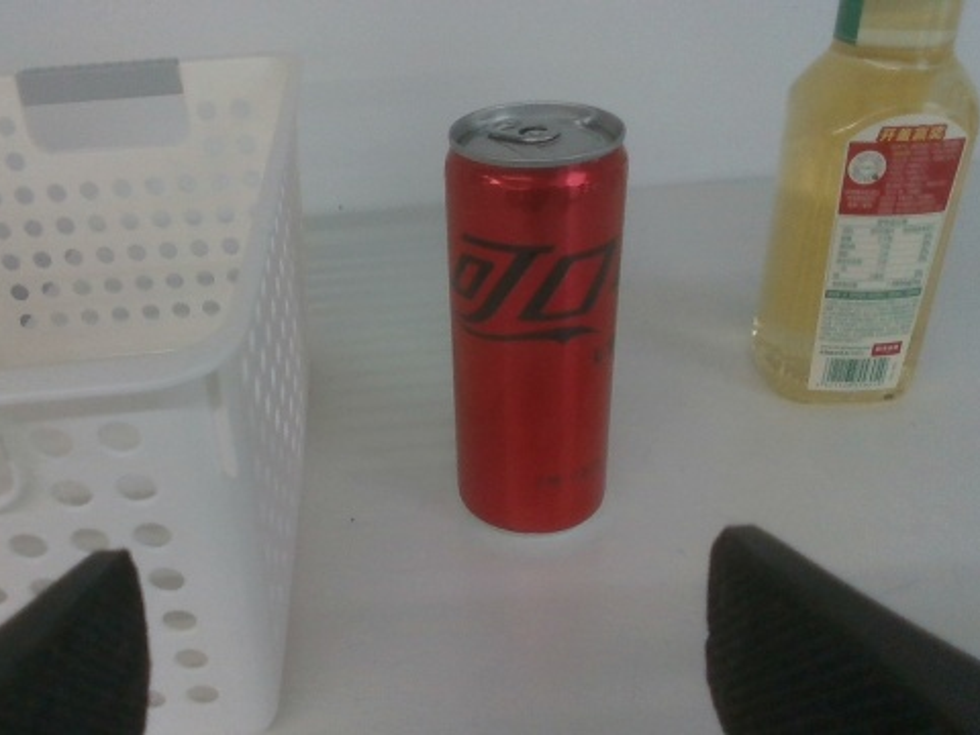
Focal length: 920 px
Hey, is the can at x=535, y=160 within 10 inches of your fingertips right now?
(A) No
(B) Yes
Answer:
(B)
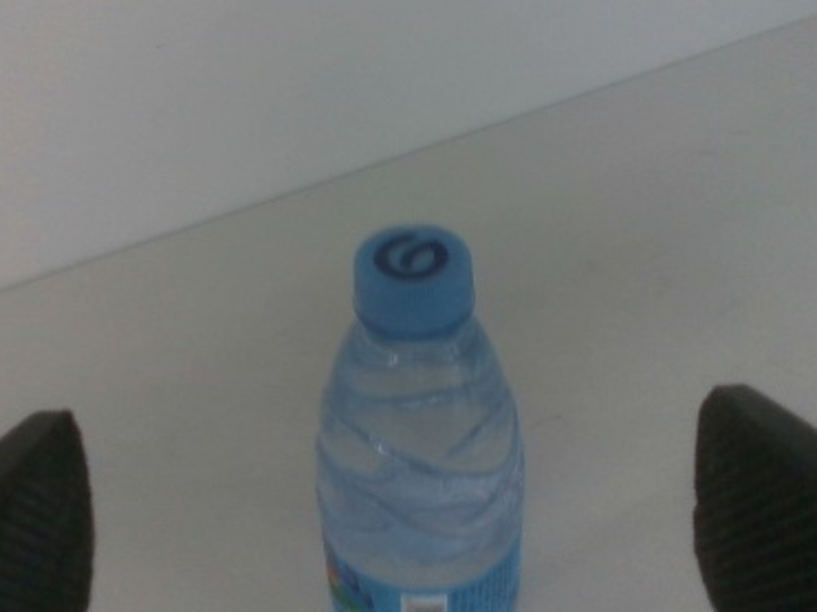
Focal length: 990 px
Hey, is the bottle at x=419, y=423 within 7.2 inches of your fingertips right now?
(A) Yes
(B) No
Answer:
(A)
